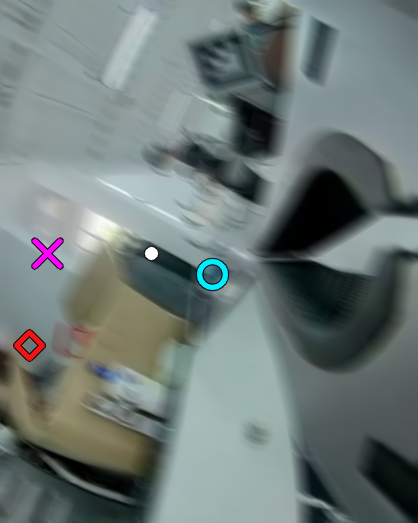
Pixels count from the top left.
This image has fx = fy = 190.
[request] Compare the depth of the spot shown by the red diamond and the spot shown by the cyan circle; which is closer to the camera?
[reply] Closer: the spot shown by the cyan circle
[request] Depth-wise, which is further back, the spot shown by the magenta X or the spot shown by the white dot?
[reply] The farther one is the spot shown by the white dot.
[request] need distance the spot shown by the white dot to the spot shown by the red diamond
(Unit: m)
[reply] About 1.51 meters apart.
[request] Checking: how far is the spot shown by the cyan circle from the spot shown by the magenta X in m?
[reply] That's roughly 0.98 meters.
